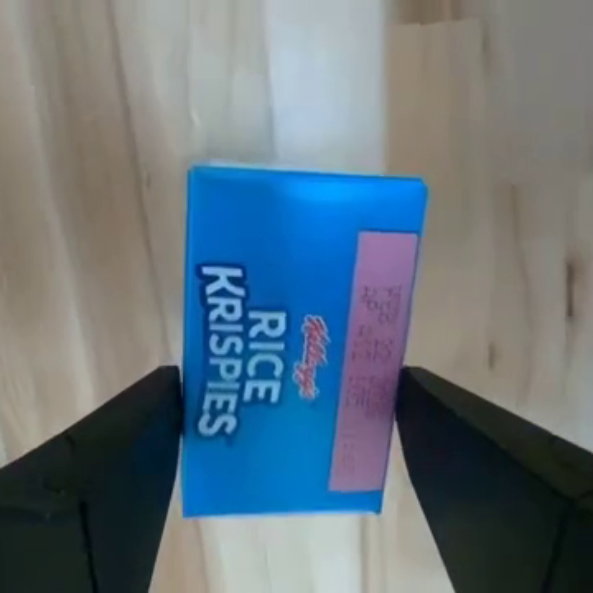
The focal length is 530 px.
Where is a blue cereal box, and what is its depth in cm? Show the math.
Pixel: (302, 338)
Endpoints: (298, 514), (307, 171)
Size in the image = sqrt((307 - 298)**2 + (514 - 171)**2) = 343 px
True size ~ 6.9 cm
Distance = focal length * true size / size in the image = 530 * 6.9 / 343 = 10.7 cm
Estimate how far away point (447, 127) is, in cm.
20.8
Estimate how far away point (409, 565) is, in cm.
26.9
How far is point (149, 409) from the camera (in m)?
0.08
